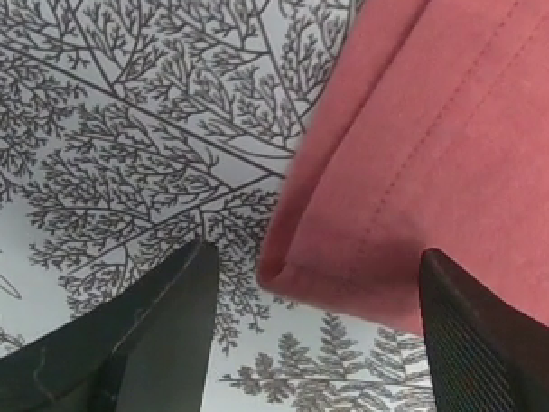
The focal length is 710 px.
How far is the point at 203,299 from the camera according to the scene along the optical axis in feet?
0.453

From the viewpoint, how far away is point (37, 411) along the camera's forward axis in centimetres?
6.7

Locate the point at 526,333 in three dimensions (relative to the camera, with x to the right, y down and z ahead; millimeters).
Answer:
(34, 17, 94)

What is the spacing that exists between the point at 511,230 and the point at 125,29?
89 mm

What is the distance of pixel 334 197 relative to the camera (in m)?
0.147

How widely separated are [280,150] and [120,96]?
0.110 feet

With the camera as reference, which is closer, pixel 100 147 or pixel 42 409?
pixel 42 409

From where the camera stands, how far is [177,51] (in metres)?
0.136

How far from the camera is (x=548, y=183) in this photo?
0.143 metres

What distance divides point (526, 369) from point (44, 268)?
0.374ft

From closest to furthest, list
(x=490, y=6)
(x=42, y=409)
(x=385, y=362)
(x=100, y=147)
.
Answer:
(x=42, y=409) < (x=490, y=6) < (x=100, y=147) < (x=385, y=362)

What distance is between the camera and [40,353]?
0.091 meters

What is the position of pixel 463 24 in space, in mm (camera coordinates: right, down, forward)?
(35, -34, 129)

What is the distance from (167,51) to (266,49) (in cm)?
1.9

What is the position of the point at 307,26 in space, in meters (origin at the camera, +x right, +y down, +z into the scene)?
(0.006, -0.034, 0.132)

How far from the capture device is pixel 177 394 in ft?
0.380

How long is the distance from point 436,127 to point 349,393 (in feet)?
0.240

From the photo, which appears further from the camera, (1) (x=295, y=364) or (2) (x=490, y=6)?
(1) (x=295, y=364)

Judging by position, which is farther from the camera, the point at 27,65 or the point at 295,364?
the point at 295,364

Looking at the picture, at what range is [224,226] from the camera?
0.506 ft

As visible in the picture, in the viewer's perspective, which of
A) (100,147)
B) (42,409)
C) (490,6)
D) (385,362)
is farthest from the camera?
(385,362)

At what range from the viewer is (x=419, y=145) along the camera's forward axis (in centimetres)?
14.0
